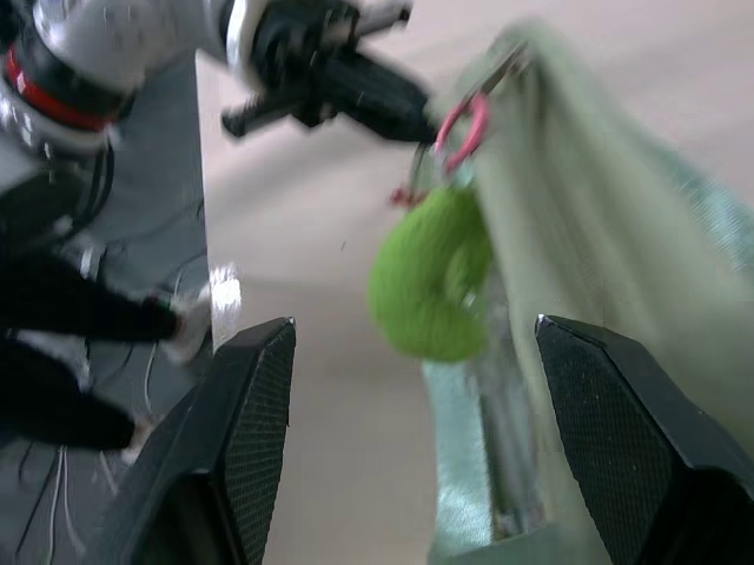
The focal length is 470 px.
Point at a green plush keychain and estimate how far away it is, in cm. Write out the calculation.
Location: (432, 261)
Edge pixels: (423, 358), (437, 189)
Apparent size = sqrt((437 - 423)**2 + (358 - 189)**2) = 170 px
True size ~ 5.0 cm
Depth = focal length * true size / apparent size = 470 * 5.0 / 170 = 13.8 cm
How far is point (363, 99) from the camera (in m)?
0.206
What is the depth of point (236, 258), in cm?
36.9
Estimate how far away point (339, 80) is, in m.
0.212
